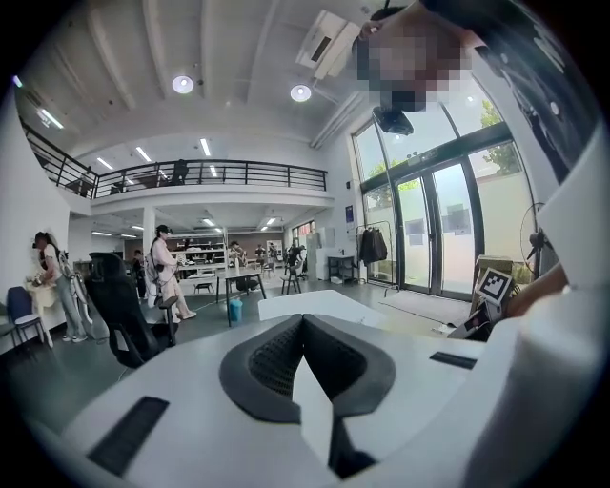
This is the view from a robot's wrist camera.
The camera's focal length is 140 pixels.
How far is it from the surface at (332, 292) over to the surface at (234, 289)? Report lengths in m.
Roughly 3.68 metres.
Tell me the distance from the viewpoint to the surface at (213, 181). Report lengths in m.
3.48 metres from the camera.
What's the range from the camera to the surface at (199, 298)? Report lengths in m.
3.00 metres or so.
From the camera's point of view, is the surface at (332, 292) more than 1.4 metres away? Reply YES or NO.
NO
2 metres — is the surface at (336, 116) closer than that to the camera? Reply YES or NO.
NO
